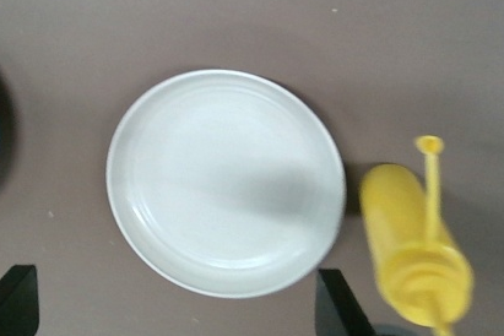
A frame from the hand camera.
Prompt: If this photo were mirrored left to right, would the yellow squeeze bottle near (423, 272) end up on the left half?
Response: yes

Prompt: Laying a cloth over one half of the frame, right or left, which half leaves the yellow squeeze bottle near (423, 272) uncovered?
Response: left

